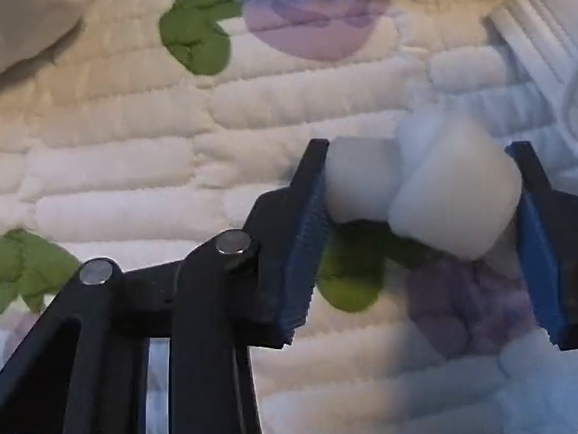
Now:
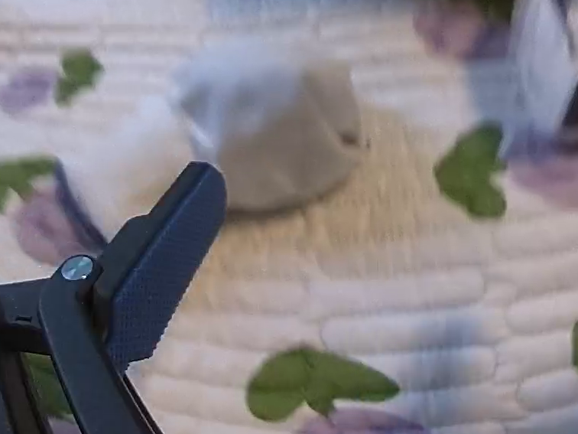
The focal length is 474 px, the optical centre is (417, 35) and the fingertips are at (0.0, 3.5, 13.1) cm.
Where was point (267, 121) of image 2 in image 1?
out of view
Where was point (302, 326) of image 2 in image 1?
[19, 206]
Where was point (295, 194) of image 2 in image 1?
[13, 51]
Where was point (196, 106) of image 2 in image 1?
out of view
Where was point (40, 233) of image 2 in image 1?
out of view
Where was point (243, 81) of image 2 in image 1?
out of view
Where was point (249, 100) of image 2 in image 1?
out of view
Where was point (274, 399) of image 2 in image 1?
out of view
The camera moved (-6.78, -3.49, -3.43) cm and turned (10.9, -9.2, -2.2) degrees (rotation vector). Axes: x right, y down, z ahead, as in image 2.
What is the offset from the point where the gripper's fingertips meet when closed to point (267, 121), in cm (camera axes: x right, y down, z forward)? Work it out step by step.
Match in image 1: out of view, so can't triangulate
Depth ≈ 14.2 cm
Right of the camera ≈ -4.7 cm
Down from the camera ≈ 2.7 cm
From the fingertips = (right, down, depth) - fingertips = (-4.7, 2.7, 14.2) - (0.0, 3.5, 13.1) = (-4.7, -0.8, 1.1) cm
If I closed now, would that point be between the fingertips? maybe
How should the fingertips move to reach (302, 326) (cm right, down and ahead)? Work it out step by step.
Match in image 1: (19, 206)
Lens distortion: too large to triangulate
Depth ≈ 14.0 cm
Right of the camera ≈ -4.0 cm
Down from the camera ≈ 10.2 cm
From the fingertips = (right, down, depth) - fingertips = (-4.0, 10.2, 14.0) - (0.0, 3.5, 13.1) = (-4.0, 6.7, 0.9) cm
If I closed now, would that point be between the fingertips? no
